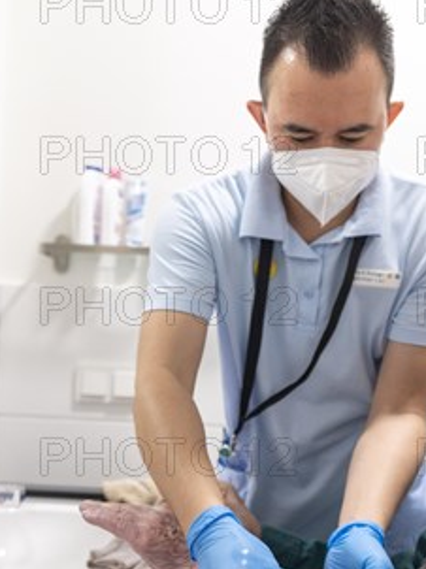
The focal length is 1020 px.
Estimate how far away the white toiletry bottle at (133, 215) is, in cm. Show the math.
Opposite edges: (136, 176), (134, 246)
True size ~ 15.6 cm
Size in the image = sqrt((136 - 134)**2 + (246 - 176)**2) = 70 px
Distance = focal length * true size / size in the image = 1020 * 15.6 / 70 = 227.3 cm
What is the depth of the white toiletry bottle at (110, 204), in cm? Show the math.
Opposite edges: (115, 170), (108, 246)
True size ~ 16.9 cm
Size in the image = sqrt((115 - 108)**2 + (246 - 170)**2) = 76 px
Distance = focal length * true size / size in the image = 1020 * 16.9 / 76 = 226.8 cm
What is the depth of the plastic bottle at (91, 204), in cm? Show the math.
Opposite edges: (92, 165), (84, 245)
True size ~ 17.8 cm
Size in the image = sqrt((92 - 84)**2 + (245 - 165)**2) = 80 px
Distance = focal length * true size / size in the image = 1020 * 17.8 / 80 = 226.9 cm
